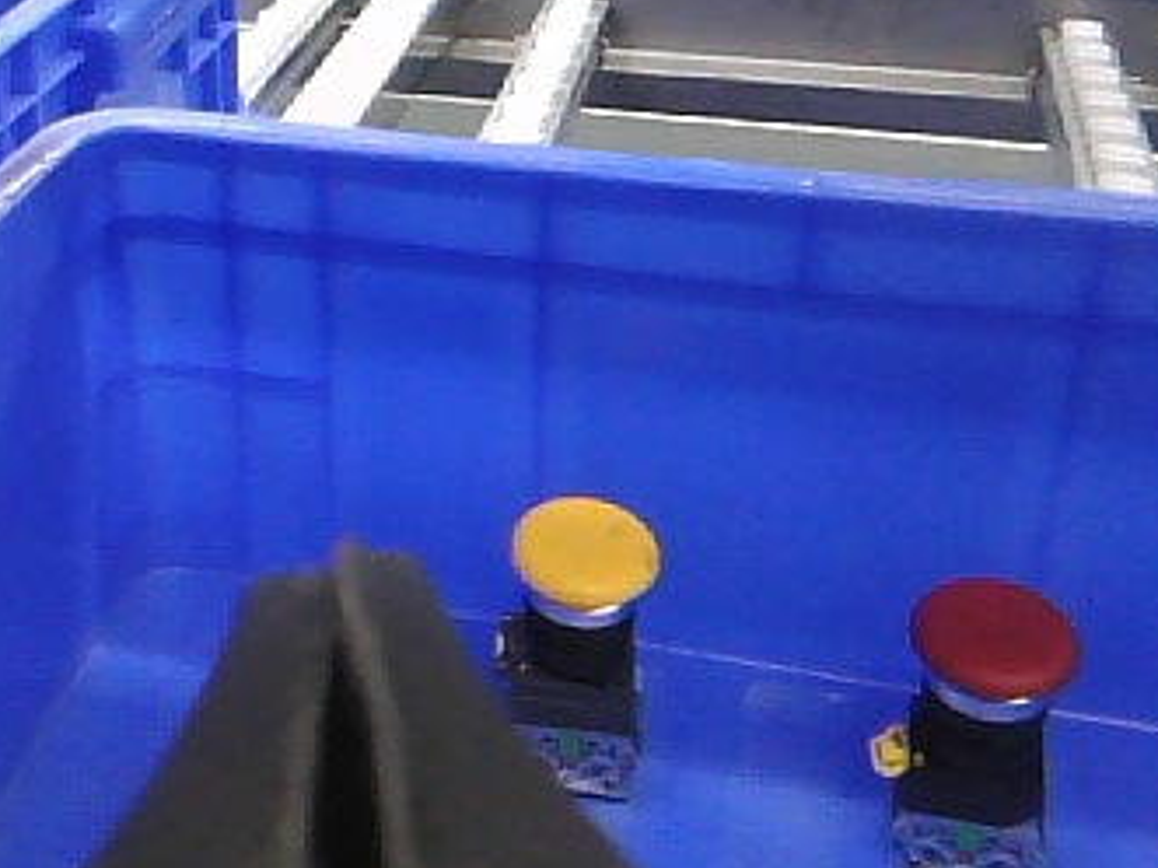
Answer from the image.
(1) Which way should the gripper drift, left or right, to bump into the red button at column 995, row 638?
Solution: right
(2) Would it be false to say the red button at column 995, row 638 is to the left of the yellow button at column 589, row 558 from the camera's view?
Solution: yes
